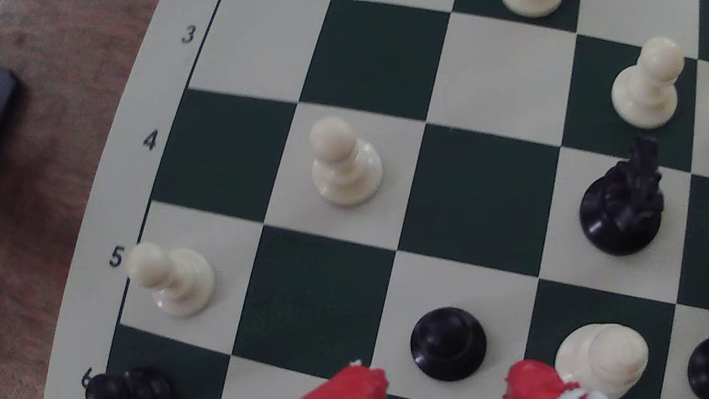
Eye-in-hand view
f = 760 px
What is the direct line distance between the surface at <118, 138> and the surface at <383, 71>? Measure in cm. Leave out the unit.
8
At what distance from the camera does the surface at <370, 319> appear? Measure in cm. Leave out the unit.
19
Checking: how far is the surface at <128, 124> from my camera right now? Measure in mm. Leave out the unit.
218
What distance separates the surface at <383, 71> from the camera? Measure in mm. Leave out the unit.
209
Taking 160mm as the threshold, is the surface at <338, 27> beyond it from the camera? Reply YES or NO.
YES
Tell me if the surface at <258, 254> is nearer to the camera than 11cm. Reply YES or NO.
NO
